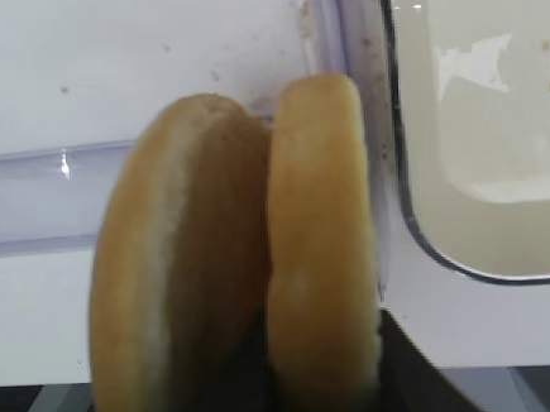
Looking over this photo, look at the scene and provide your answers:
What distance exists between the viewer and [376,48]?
0.159 meters

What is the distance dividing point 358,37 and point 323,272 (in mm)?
88

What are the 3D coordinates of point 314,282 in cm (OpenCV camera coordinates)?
(0.6, 1.1, 8.9)

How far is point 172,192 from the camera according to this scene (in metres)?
0.108

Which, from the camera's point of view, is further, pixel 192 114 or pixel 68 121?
pixel 68 121

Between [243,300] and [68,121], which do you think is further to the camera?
[68,121]

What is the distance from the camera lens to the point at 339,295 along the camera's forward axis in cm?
8.9

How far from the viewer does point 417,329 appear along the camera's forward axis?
0.209 m

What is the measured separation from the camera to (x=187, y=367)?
0.348 ft

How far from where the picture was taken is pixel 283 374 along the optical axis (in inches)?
3.63

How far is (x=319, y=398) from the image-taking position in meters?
0.091

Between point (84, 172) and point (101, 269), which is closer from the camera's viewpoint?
point (101, 269)

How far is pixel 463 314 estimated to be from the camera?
20.3 centimetres

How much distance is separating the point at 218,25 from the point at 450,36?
59 mm

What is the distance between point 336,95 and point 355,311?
3.7 cm

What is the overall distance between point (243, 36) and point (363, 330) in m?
0.098

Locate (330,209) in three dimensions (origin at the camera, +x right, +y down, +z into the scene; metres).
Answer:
(0.008, 0.000, 0.091)
